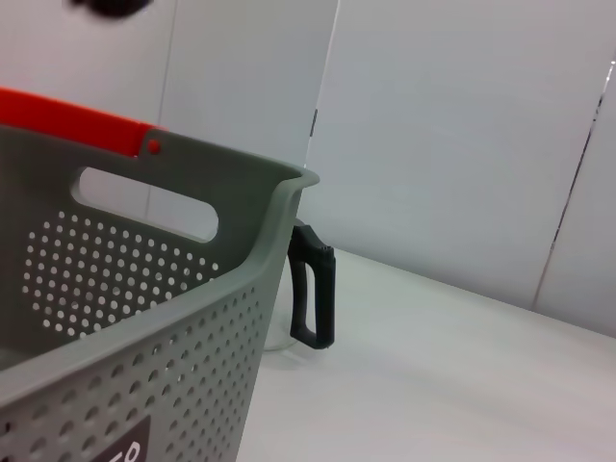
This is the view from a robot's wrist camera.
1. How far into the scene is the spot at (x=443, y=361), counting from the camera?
60.0 centimetres.
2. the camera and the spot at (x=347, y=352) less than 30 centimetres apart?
No.
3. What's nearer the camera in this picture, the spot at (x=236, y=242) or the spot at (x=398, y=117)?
The spot at (x=236, y=242).
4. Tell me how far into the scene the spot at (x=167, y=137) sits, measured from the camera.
37.3 centimetres.
